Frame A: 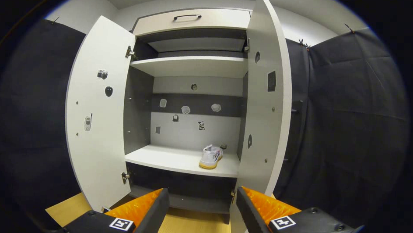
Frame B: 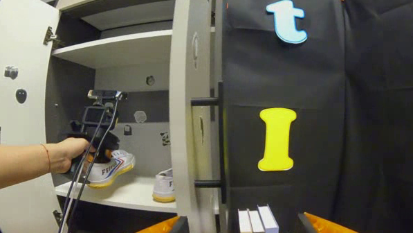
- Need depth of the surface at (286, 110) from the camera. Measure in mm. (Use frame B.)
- 969mm
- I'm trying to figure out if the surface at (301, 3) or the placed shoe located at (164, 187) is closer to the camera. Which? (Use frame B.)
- the placed shoe located at (164, 187)
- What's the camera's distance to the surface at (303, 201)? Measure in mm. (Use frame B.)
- 963mm
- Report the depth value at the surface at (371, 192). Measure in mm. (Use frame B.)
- 721mm
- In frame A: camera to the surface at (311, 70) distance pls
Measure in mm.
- 903mm
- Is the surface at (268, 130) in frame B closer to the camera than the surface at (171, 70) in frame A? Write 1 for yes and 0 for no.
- 0
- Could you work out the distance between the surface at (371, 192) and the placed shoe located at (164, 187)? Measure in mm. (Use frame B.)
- 863mm
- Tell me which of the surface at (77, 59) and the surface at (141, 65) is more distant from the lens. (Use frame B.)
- the surface at (141, 65)
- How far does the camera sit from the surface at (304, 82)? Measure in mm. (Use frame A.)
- 941mm
